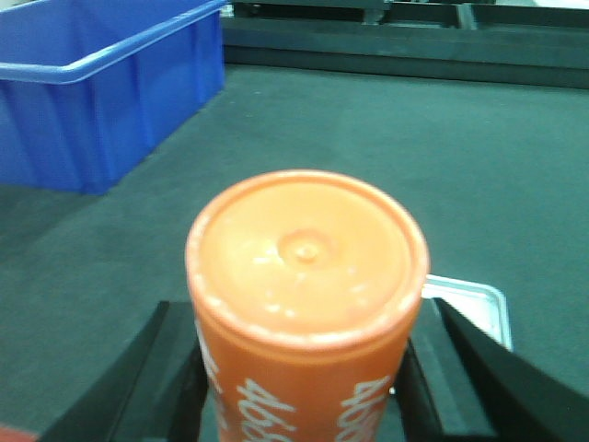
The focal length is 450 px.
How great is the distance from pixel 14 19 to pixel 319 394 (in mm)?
921

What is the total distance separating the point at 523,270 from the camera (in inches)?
18.81

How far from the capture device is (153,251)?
0.502 metres

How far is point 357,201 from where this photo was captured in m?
0.095

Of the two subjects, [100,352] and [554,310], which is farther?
[554,310]

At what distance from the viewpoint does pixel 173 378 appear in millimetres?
83

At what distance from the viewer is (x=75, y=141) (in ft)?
1.788

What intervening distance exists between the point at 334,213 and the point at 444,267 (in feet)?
1.378

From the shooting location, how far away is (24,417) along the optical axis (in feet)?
1.128

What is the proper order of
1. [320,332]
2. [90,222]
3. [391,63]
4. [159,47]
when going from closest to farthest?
[320,332] → [90,222] → [159,47] → [391,63]

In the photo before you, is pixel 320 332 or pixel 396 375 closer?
pixel 320 332

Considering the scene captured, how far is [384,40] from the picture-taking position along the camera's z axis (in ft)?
3.086

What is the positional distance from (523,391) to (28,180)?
2.148 ft

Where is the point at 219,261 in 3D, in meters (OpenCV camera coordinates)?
(-0.014, 0.010, 0.083)

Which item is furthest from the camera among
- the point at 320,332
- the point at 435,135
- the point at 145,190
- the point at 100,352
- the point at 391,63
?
the point at 391,63

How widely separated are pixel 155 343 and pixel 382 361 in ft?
0.148

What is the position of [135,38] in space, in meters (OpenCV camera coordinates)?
(-0.207, -0.219, 0.600)

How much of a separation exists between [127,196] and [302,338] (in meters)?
0.565

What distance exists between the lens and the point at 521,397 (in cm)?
7.0

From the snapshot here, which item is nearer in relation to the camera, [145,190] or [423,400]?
[423,400]

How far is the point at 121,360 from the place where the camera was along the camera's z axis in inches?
3.41

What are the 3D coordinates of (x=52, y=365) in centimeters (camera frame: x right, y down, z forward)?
(-20.1, 13.3, 38.3)

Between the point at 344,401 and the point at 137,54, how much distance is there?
2.019ft
